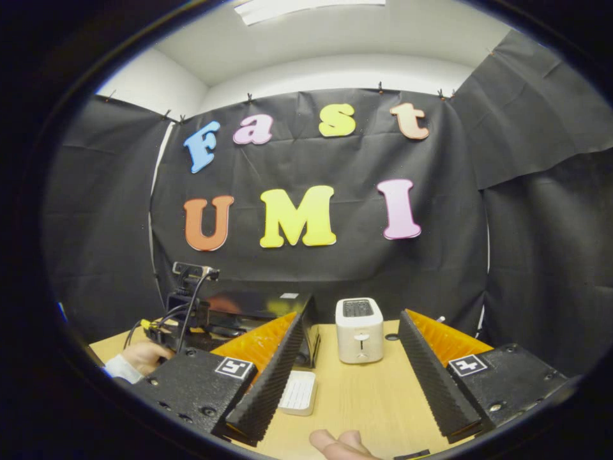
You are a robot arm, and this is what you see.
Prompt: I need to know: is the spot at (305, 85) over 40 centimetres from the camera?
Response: Yes

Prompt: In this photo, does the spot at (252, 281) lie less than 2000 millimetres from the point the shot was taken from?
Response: Yes

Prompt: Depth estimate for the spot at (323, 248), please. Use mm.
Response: The spot at (323, 248) sits about 852 millimetres away.

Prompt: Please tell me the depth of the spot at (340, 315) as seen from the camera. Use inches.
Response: Roughly 19.0 inches from the viewpoint.

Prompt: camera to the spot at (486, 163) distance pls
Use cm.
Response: The camera is 57.3 centimetres from the spot at (486, 163).

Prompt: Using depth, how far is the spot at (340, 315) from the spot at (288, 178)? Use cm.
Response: Around 69.8 centimetres.

